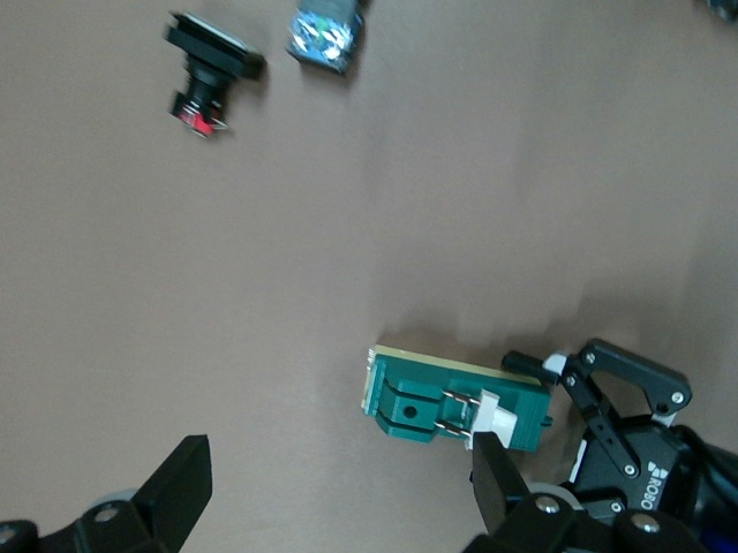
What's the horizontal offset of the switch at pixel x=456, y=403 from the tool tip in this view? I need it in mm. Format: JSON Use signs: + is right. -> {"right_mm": 67}
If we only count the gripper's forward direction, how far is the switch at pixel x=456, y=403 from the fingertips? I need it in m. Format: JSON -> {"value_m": 0.121}
